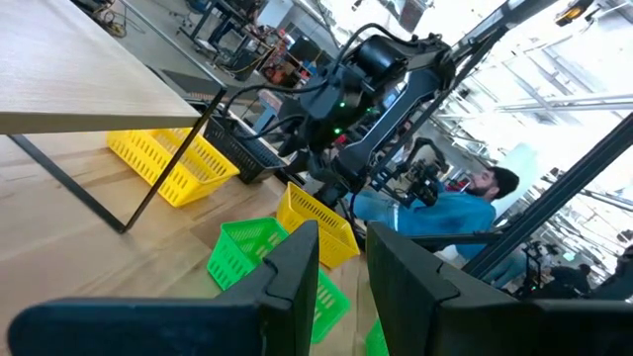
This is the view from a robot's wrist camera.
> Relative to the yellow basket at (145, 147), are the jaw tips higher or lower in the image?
lower
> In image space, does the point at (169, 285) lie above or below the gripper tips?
below
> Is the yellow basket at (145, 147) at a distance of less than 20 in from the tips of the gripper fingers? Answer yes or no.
yes
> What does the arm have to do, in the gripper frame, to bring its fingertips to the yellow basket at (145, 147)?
8.8 in left; 1.6 in down; 11.2 in forward
